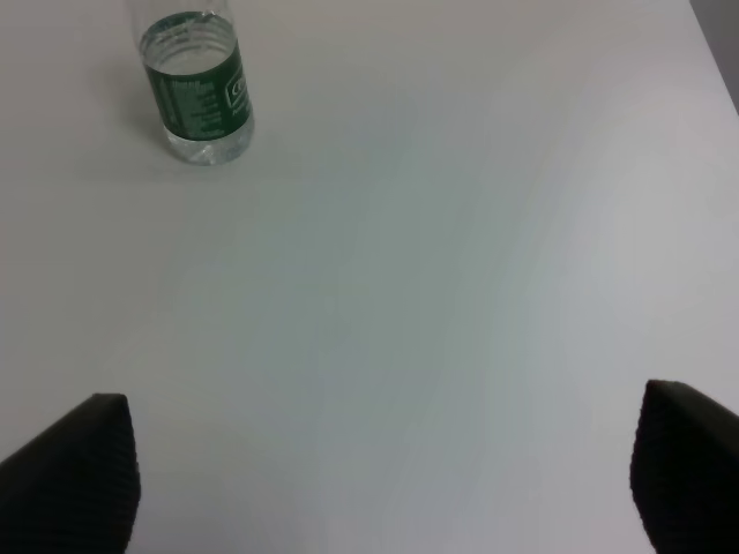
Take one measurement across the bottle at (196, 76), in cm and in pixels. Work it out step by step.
Physical size ~ 5.6 cm
Edges: (152, 86), (243, 67)
Size in pixels = sqrt((243 - 152)**2 + (86 - 67)**2) = 93 px
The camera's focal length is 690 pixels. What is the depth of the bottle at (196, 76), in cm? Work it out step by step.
Depth = focal length * physical size / size in pixels = 690 * 5.6 / 93 = 41.5 cm
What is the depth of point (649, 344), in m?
0.388
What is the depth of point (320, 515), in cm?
33.1
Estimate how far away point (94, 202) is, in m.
0.443
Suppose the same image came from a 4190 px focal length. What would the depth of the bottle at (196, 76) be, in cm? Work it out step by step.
Depth = focal length * physical size / size in pixels = 4190 * 5.6 / 93 = 252.3 cm
